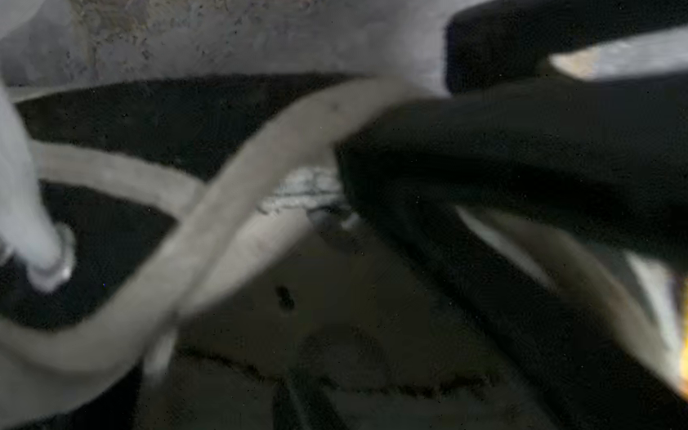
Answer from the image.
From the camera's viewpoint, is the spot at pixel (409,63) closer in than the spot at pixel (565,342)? no
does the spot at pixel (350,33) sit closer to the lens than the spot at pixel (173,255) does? no
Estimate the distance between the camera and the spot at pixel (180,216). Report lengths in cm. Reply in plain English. I'd say 7.6 centimetres.
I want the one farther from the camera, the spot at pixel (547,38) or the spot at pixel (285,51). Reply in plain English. The spot at pixel (285,51) is the farther one.
